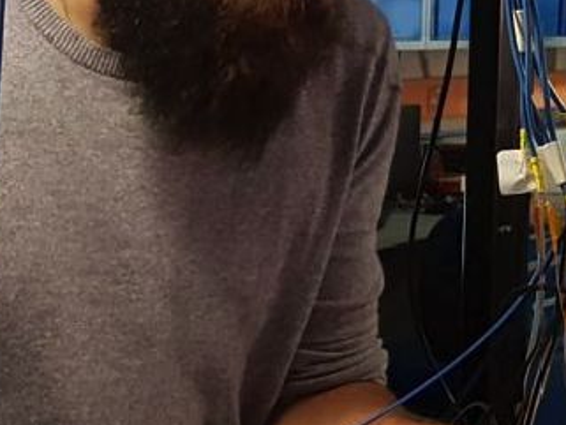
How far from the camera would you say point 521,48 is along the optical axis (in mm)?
1295

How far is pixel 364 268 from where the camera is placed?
1.29 m

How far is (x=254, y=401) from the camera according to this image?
1.26m

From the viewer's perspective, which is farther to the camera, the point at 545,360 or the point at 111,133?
the point at 545,360

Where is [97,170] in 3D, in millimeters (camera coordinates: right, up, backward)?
(-144, 33, -1092)

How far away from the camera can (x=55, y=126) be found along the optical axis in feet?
3.54

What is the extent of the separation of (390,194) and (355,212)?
2119 millimetres

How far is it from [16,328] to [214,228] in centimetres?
18

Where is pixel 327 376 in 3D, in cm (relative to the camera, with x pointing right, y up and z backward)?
(4, -15, -127)

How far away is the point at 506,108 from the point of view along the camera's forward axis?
1953 millimetres

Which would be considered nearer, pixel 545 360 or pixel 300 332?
pixel 300 332

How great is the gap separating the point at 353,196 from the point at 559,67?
1488 mm

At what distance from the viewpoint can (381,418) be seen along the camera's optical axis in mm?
1229

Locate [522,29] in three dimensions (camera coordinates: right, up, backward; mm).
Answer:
(229, 175, -1305)

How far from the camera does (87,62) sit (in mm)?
1084

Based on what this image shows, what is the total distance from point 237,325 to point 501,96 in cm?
88

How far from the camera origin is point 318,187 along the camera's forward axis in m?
1.21

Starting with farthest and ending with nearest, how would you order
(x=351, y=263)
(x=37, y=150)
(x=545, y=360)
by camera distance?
1. (x=545, y=360)
2. (x=351, y=263)
3. (x=37, y=150)

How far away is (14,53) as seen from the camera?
3.53 ft

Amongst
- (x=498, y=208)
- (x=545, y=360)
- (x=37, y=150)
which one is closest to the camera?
(x=37, y=150)

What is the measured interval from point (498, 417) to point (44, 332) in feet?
3.31

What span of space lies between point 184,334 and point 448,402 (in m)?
0.96

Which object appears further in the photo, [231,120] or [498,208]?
[498,208]
